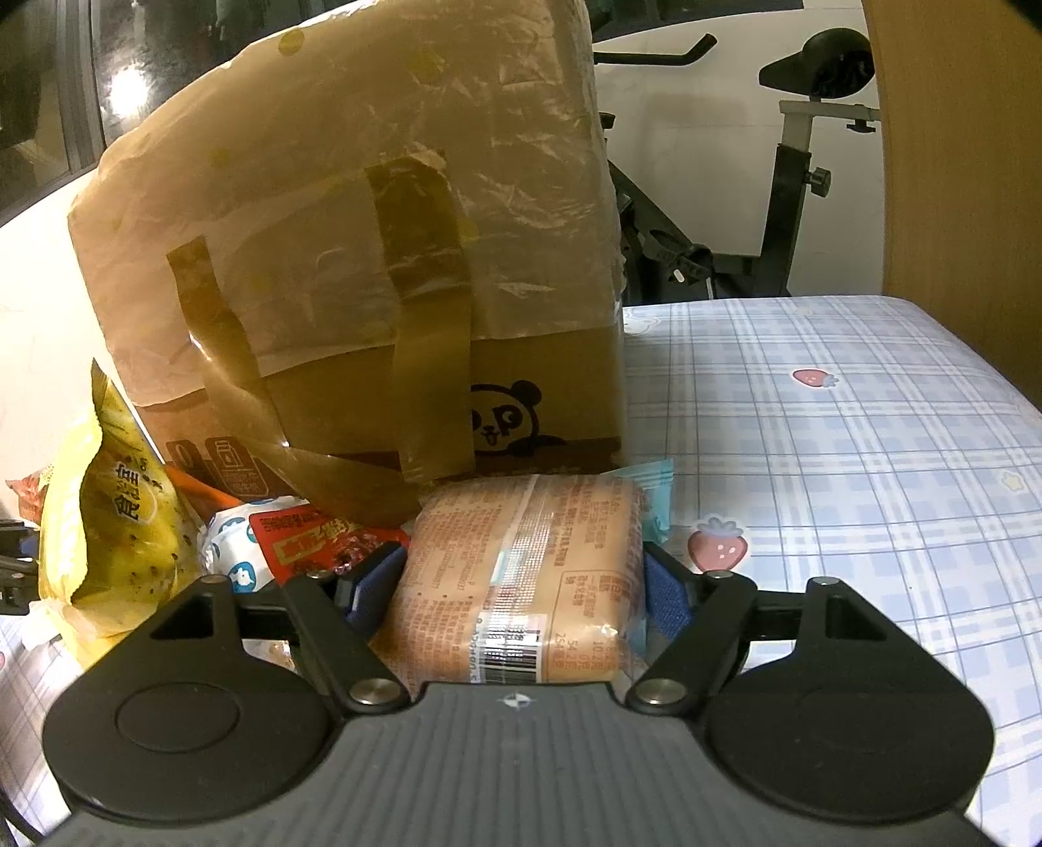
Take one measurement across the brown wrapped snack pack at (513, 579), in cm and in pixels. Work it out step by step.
True span ~ 6.1 cm
Edge pixels: (400, 582), (643, 577)
Span in the image = sqrt((643 - 400)**2 + (582 - 577)**2) = 243 px
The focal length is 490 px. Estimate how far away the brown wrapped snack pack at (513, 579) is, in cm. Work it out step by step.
Distance from the camera = focal length * true span / span in the image = 490 * 6.1 / 243 = 12.3 cm
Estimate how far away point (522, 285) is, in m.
0.164
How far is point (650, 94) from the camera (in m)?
1.059
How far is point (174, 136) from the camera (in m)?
0.136
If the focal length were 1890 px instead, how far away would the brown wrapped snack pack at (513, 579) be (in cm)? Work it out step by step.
Distance from the camera = focal length * true span / span in the image = 1890 * 6.1 / 243 = 47.4 cm
